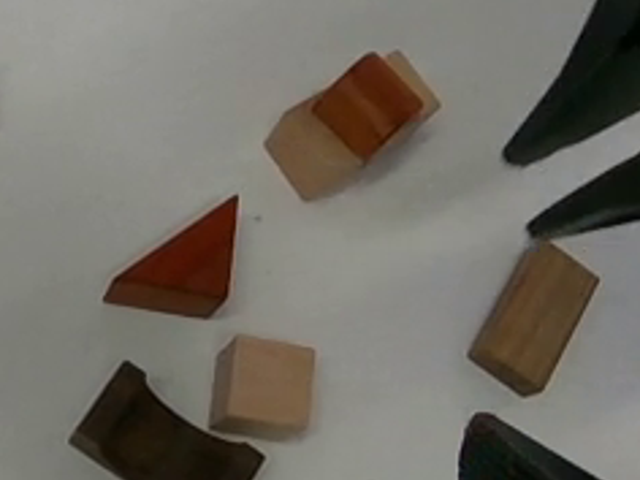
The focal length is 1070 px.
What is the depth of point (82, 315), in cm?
39.7
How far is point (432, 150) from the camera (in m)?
0.453
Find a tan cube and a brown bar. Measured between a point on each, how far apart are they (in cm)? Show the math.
Tan cube: at (264, 386), depth ≈ 37.5 cm
Brown bar: at (532, 315), depth ≈ 42.5 cm
Offset in the image plane ≈ 11.4 cm
Depth offset = 42.5 − 37.5 = 5.0 cm
Straight-line distance = √(offset in the image plane² + depth offset²) = √(11.4² + 5.0²) = 12.4 cm
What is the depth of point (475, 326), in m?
0.434
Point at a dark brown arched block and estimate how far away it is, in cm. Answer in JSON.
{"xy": [166, 448], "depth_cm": 38.2}
